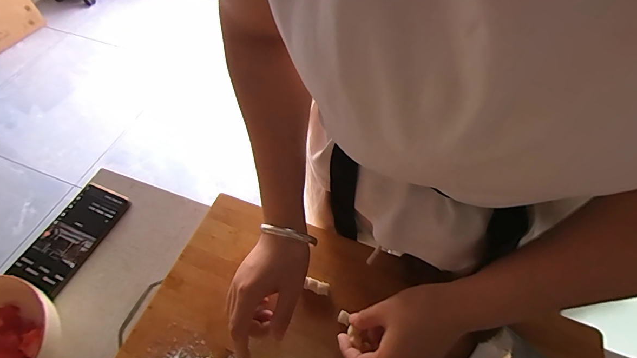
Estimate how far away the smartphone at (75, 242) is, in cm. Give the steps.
Opposite edges: (109, 190), (31, 284)
Actual size across the line of sight ≈ 16.6 cm
Size in pixels = √((109 - 31)² + (284 - 190)²) = 122 px
Focal length ≈ 350 px
Depth = focal length · actual size / size in pixels = 350 · 16.6 / 122 = 47.6 cm
